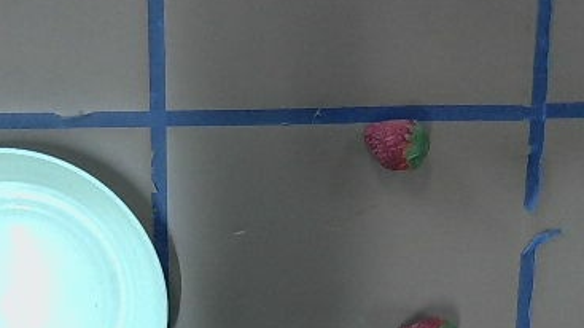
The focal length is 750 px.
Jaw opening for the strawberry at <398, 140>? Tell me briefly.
roughly 3.5 centimetres
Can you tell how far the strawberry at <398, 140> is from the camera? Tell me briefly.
43.7 centimetres.
